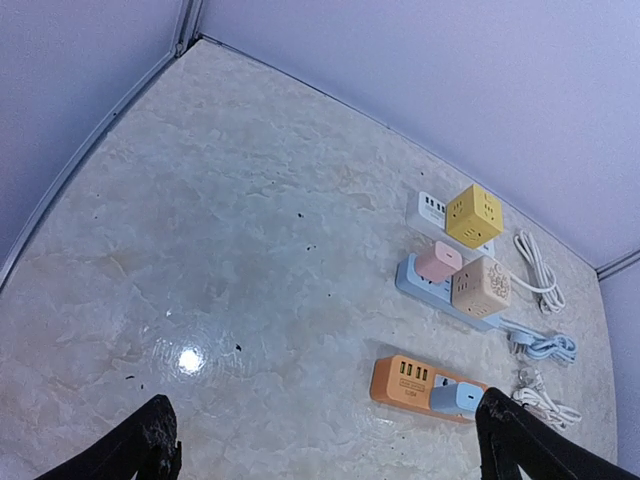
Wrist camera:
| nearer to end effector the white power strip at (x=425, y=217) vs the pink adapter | the pink adapter |
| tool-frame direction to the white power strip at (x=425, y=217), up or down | down |
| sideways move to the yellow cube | right: 200 millimetres |
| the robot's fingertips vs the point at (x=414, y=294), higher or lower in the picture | lower |
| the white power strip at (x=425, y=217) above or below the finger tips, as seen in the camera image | above |
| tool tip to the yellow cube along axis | 339 millimetres |
